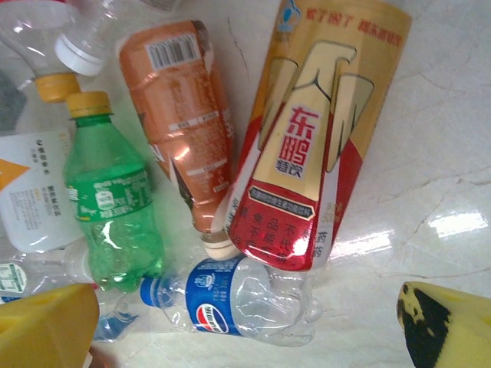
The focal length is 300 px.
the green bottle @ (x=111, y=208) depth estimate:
22.2 centimetres
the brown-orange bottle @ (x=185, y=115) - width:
5.3 centimetres
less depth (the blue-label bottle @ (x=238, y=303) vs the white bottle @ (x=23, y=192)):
The blue-label bottle
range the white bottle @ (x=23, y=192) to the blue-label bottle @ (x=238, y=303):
19.3 centimetres
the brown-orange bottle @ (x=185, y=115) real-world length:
13.2 centimetres
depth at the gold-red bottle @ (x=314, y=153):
14.4 centimetres
